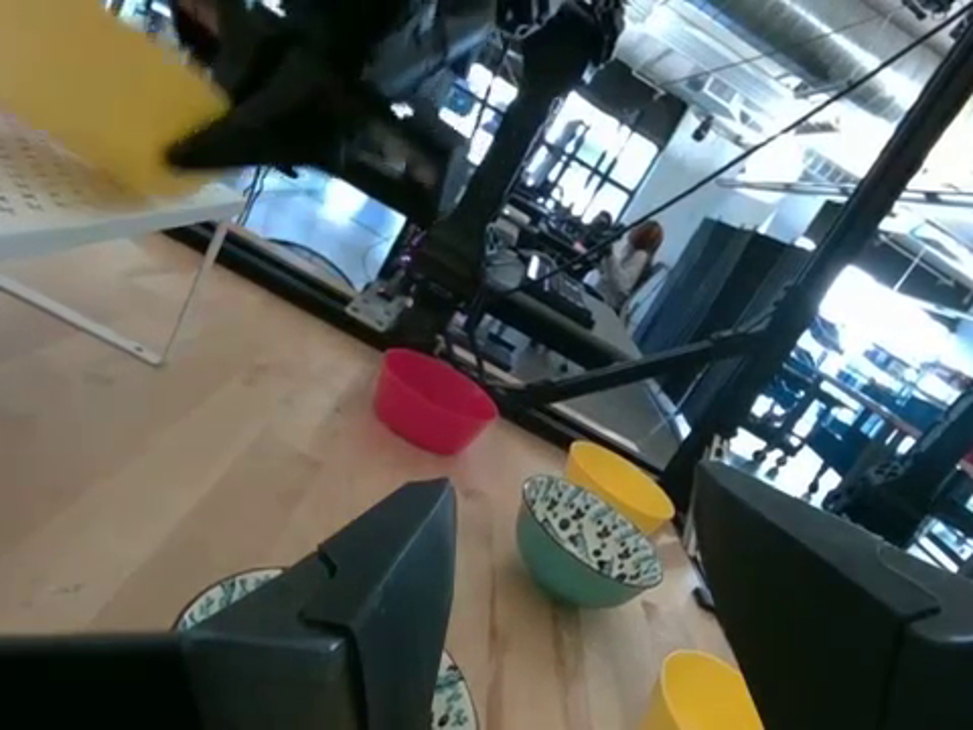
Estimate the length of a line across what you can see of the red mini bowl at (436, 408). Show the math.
Actual size ≈ 9.7 cm
Edge pixels: (382, 373), (475, 434)
Size in the image = √((475 - 382)² + (434 - 373)²) = 111 px
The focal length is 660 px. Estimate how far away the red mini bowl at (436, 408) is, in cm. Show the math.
Depth = focal length · actual size / size in the image = 660 · 9.7 / 111 = 57.7 cm
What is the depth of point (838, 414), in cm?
433.9
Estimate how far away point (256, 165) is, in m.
0.30
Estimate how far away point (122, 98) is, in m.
0.26
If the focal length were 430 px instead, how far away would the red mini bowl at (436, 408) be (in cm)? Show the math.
Depth = focal length · actual size / size in the image = 430 · 9.7 / 111 = 37.6 cm
